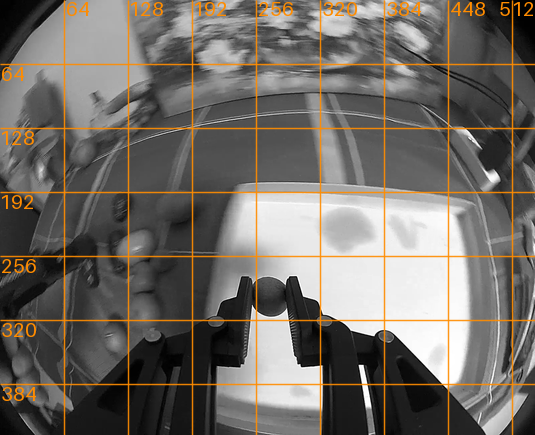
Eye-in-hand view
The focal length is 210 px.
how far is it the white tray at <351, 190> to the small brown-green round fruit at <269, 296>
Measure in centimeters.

13.2 cm

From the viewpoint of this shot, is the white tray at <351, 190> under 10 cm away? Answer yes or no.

no

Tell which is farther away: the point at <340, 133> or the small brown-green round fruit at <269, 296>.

the point at <340, 133>

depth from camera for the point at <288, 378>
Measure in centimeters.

14.8 cm

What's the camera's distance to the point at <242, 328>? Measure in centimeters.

8.0 cm

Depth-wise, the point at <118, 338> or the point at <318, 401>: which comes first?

the point at <318, 401>

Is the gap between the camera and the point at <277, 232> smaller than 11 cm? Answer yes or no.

no

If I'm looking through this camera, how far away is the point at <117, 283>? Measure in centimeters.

21.4 cm

